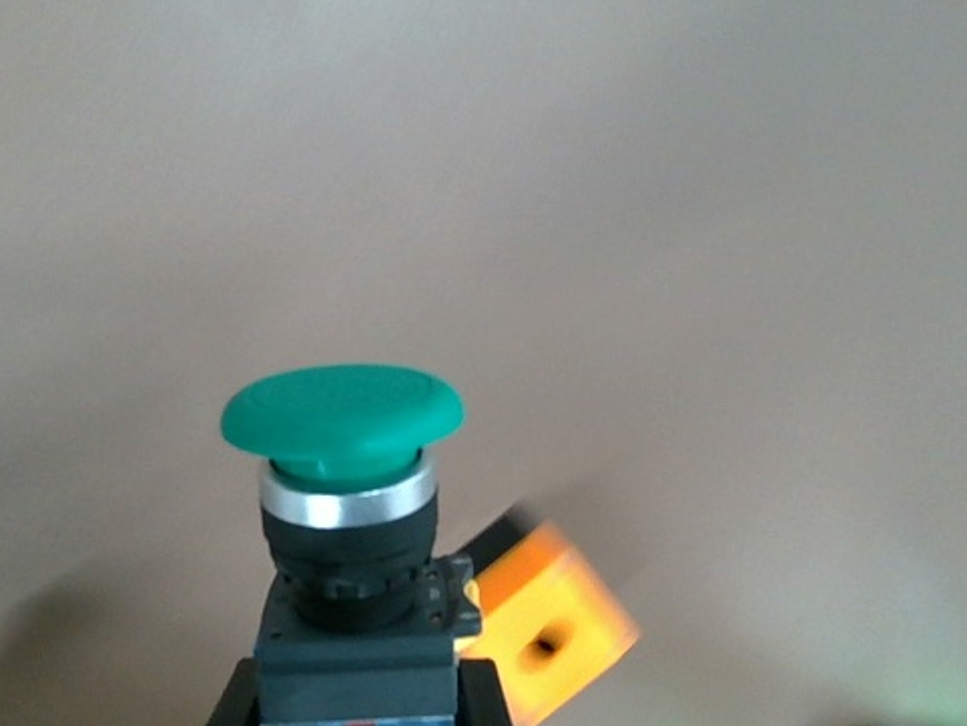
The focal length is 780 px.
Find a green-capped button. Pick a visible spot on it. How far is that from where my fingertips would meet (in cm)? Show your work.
Where the fingertips would meet: at (366, 696), depth ~ 16.4 cm
Green-capped button: at (344, 430), depth ~ 12.2 cm
Ahead = object depth - fingertip depth = 12.2 - 16.4 = -4.2 cm
Right of the fingertips ~ -0.1 cm
Down from the fingertips ~ -5.7 cm
Straight-line distance = sqrt(ahead**2 + right**2 + down**2) = sqrt((-4.2)**2 + (-0.1)**2 + (-5.7)**2) = 7.1 cm
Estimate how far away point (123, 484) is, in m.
0.384
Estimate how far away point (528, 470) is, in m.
0.441
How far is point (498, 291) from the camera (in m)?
0.402
